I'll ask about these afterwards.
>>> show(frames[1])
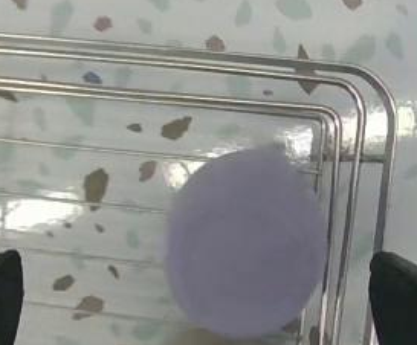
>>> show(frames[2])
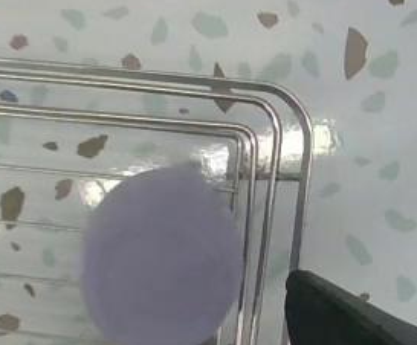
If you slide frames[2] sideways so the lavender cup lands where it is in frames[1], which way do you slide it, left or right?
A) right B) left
A
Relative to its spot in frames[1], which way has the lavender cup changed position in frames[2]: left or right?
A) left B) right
A
